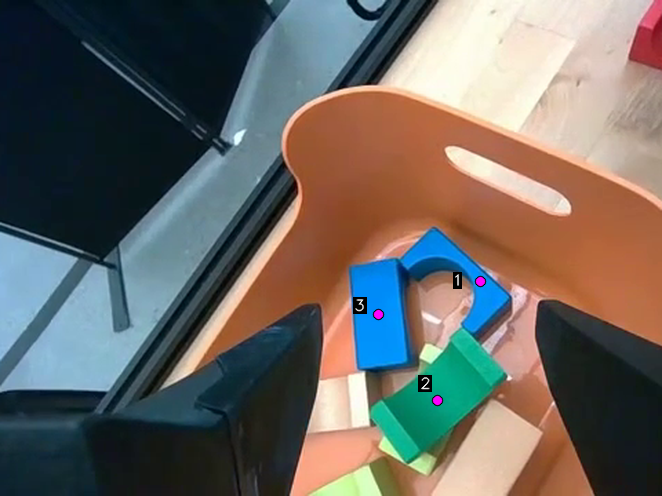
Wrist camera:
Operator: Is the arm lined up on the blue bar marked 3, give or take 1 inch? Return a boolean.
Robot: False
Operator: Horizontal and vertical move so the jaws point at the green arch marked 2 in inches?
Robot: 0.6 inches to the right; 3.4 inches down
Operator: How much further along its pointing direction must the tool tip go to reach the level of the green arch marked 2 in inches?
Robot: Roughly 3.2 inches
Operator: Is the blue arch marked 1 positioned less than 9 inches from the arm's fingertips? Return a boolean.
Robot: True
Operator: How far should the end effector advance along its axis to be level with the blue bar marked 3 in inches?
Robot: Roughly 5.0 inches
